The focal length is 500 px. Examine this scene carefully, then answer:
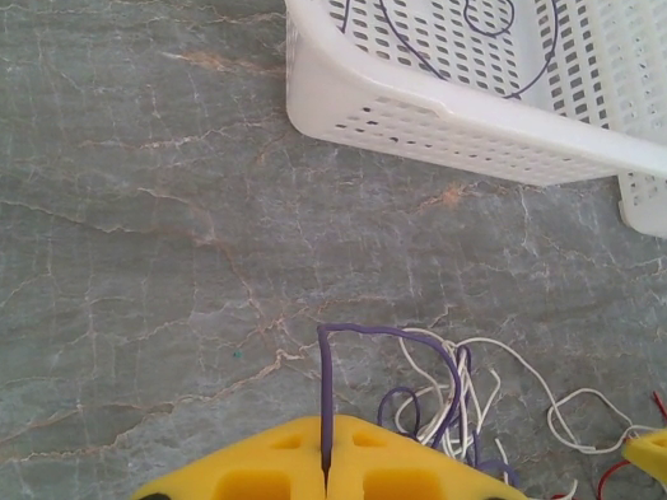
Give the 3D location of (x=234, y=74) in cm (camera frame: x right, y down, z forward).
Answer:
(-5.4, -9.7, 27.5)

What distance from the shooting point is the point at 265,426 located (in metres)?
0.23

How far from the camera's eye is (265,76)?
11.16 inches

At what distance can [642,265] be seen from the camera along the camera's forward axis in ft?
1.25

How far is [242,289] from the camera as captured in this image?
242 mm

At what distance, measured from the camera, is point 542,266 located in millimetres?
334

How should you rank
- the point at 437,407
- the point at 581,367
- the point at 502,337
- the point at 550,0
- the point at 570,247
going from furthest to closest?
the point at 550,0 → the point at 570,247 → the point at 581,367 → the point at 502,337 → the point at 437,407

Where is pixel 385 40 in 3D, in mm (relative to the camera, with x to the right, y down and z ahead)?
(33, -135, 323)

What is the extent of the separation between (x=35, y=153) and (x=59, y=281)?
60mm

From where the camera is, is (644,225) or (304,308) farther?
(644,225)

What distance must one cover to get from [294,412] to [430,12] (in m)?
0.28

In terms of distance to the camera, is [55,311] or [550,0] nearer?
[55,311]

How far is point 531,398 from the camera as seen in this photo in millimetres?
298

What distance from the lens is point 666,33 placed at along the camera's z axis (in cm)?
30.9

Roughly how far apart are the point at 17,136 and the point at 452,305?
23.8 cm

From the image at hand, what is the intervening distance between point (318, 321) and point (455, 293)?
0.09 meters

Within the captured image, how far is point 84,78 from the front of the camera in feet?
0.78
